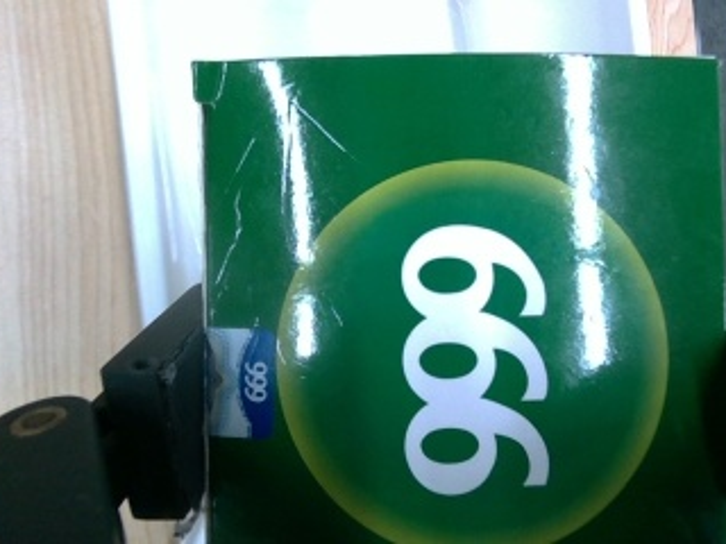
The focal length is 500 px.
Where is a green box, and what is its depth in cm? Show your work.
Pixel: (466, 255)
Endpoints: (207, 305), (724, 294)
Size in pixels = √((724 − 207)² + (305 − 294)²) = 517 px
Real size ≈ 7.6 cm
Distance from the camera = focal length × real size ÷ size in pixels = 500 × 7.6 ÷ 517 = 7.4 cm
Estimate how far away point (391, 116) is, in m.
0.070
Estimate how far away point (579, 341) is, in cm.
7.1
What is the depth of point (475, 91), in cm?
7.0
